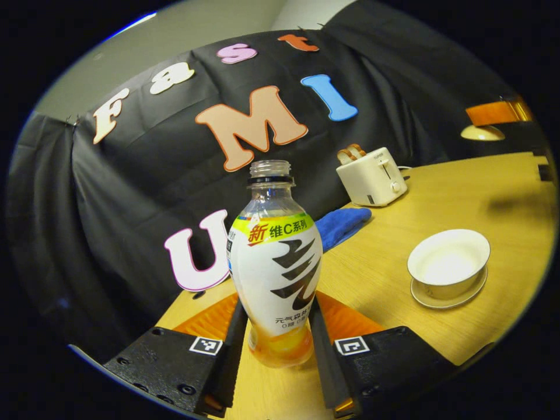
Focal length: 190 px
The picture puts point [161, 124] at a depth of 62.6 cm.
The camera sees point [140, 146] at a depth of 60.9 cm.
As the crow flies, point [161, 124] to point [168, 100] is 17.1 cm.
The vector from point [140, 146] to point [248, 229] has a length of 85.2 cm.
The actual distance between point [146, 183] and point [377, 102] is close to 120.4 cm.
